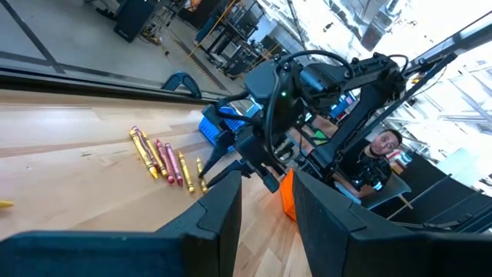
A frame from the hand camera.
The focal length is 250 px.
1. Of right or left, which half of the picture lacks the red crayon seen at column 161, row 150?
Right
2. If you had to nudge the yellow crayon seen at column 151, row 168 into the gripper's reach, which direction, right or left, in the camera frame would you nudge it?
Right
3. If the red crayon seen at column 161, row 150 were slid straight up to the top edge of the photo, would it still be in the right half?
No
